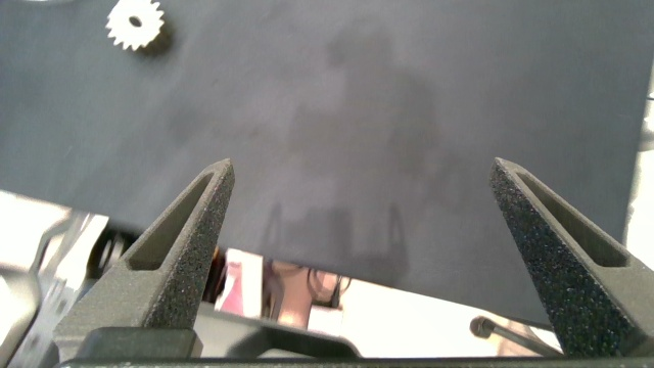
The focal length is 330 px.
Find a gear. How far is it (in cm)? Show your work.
Pixel: (135, 25)
Opposite edges: (106, 26), (162, 26)
Size in pixels = 162 − 106 = 56 px
True size ≈ 4.5 cm
Depth = focal length × true size / size in pixels = 330 × 4.5 / 56 = 26.5 cm
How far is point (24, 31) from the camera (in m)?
0.289
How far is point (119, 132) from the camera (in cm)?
29.2
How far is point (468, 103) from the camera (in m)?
0.309
